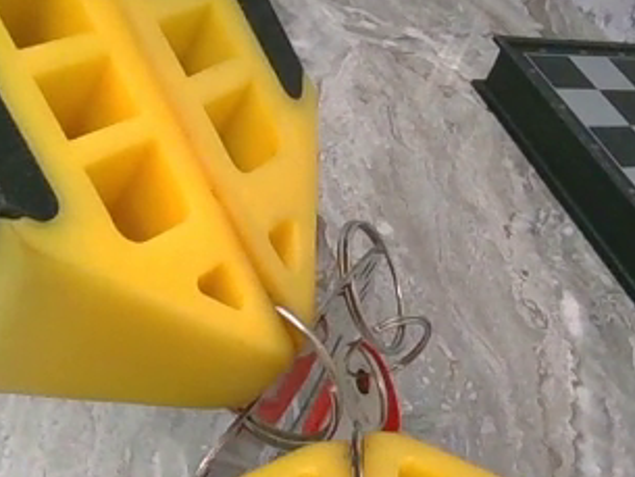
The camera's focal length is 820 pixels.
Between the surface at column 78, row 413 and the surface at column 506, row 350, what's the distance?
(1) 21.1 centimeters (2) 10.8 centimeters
1
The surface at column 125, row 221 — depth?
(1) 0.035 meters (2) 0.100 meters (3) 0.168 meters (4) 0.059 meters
2
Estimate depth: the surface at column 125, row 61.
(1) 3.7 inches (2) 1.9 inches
1
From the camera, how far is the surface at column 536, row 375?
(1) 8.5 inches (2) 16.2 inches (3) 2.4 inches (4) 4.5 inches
2
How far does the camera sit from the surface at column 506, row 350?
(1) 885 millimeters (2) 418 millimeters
2
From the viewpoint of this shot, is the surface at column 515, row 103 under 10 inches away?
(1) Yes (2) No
2
